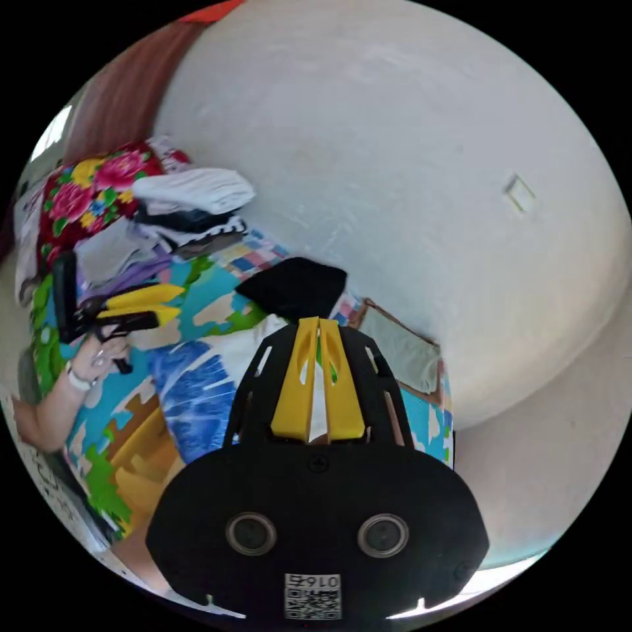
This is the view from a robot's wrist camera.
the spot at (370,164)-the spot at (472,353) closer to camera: The spot at (370,164)
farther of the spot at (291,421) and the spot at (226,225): The spot at (226,225)
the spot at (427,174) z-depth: 42.0 centimeters
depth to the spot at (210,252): 59.2 centimeters
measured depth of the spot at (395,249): 61.7 centimeters
